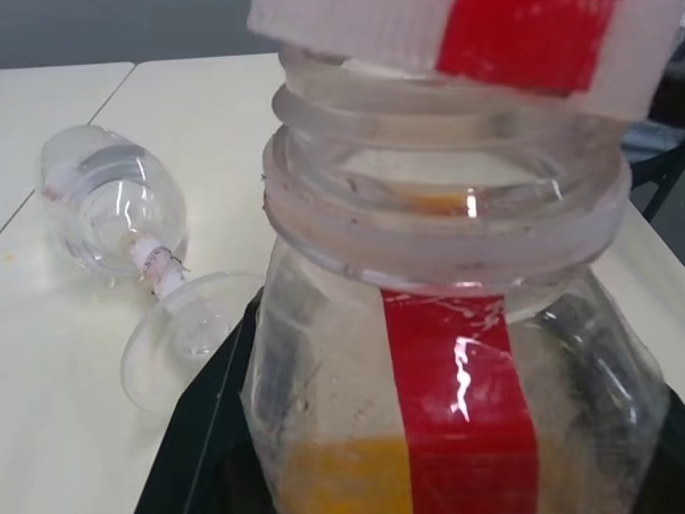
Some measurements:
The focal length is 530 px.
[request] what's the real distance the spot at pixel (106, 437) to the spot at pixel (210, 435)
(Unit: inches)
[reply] 7.3 in
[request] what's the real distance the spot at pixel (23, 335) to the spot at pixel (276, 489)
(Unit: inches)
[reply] 10.0 in
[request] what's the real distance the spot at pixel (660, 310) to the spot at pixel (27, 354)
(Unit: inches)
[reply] 12.3 in
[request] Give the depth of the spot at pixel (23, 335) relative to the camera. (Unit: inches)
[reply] 10.6 in
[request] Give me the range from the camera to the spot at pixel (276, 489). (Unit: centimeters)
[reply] 6.4 cm
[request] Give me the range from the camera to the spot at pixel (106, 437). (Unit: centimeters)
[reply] 22.1 cm
